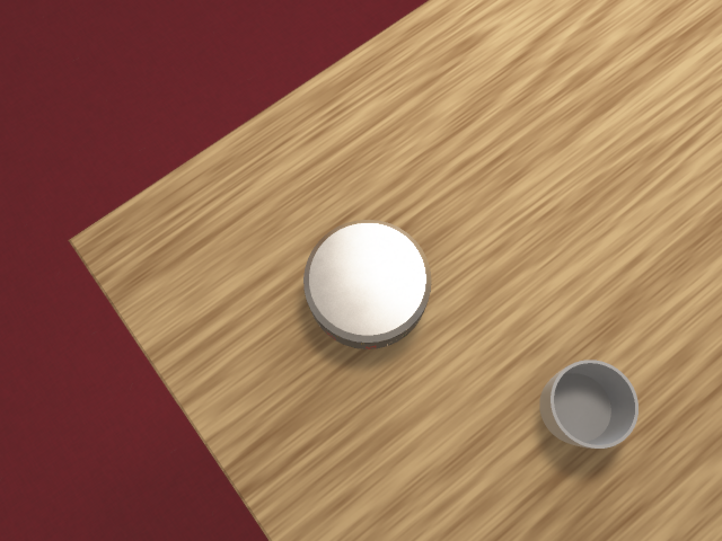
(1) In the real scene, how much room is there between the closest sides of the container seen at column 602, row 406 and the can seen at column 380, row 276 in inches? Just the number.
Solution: 4
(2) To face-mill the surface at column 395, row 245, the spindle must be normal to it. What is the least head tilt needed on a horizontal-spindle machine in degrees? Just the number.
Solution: 90
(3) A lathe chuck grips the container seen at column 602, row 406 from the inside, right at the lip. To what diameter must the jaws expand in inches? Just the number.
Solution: 2
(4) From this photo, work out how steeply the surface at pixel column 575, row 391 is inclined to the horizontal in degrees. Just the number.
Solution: 0
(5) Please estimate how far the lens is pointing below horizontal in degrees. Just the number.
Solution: 74
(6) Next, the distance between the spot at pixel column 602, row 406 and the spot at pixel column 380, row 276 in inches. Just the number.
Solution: 7
